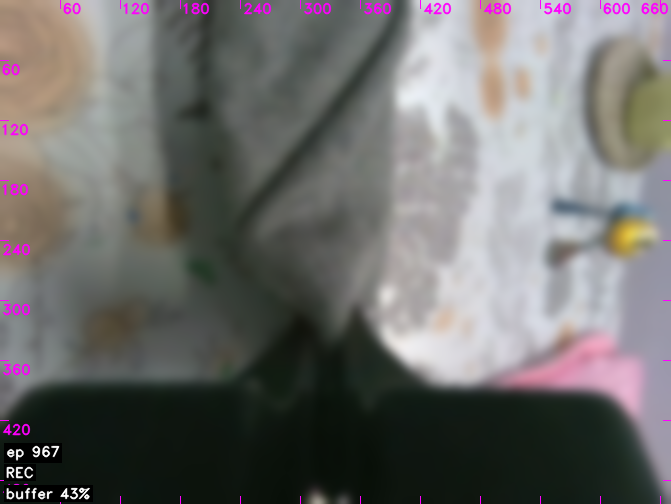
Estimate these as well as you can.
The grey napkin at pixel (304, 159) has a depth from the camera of 12.3 cm.
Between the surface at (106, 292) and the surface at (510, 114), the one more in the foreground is the surface at (106, 292).
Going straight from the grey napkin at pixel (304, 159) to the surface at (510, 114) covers 20.0 cm.
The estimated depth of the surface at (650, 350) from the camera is 48.8 cm.
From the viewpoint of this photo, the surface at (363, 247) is 13.0 cm away.
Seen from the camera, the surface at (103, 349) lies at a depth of 12.6 cm.
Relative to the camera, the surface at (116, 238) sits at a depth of 12.5 cm.
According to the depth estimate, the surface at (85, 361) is 12.3 cm from the camera.
